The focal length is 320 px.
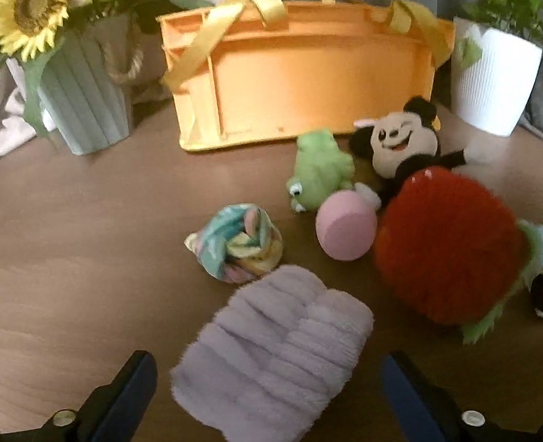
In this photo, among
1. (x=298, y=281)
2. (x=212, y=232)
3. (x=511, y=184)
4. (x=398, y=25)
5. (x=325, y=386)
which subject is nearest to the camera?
(x=325, y=386)

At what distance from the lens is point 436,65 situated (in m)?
0.281

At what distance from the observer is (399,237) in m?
0.136

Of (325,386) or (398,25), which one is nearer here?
(325,386)

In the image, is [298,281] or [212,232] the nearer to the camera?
[298,281]

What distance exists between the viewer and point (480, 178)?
0.271m

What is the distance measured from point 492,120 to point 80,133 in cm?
54.3

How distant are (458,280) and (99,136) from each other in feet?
1.280

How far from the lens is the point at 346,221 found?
17.3cm

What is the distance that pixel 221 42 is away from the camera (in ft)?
0.783

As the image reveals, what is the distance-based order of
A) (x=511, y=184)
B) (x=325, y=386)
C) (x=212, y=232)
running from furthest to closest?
1. (x=511, y=184)
2. (x=212, y=232)
3. (x=325, y=386)

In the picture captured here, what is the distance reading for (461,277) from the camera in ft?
0.391

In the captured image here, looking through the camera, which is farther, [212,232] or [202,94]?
[202,94]

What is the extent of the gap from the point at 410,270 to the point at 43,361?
0.692ft

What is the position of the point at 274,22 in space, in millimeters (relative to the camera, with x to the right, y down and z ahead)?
(3, -166, 227)

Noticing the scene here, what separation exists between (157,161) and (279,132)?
0.127 m

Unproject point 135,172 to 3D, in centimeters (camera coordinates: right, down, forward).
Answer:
(-13.6, -5.2, 29.7)

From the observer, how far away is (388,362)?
0.096m

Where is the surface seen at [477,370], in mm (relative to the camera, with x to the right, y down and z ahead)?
(112, 75, 129)

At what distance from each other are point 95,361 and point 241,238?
4.26 inches

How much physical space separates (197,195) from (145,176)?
0.244ft

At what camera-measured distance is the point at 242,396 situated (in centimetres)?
9.5

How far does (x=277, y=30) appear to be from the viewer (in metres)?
0.238
